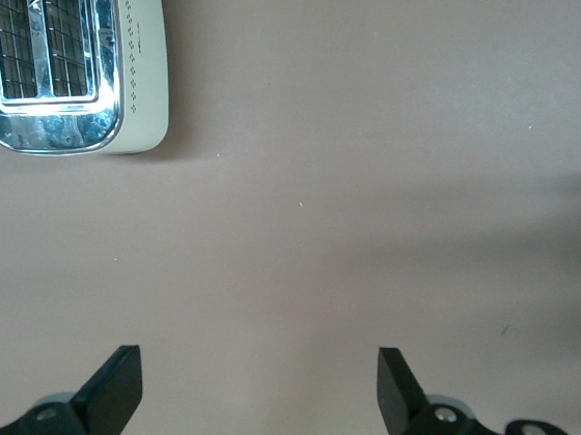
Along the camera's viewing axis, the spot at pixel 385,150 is 573mm out.
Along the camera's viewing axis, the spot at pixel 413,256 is 597mm out.
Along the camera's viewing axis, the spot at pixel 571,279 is 599mm out.
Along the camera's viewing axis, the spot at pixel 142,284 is 610mm out.
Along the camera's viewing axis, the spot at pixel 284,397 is 637mm out.
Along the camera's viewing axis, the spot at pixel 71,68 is 424mm out.
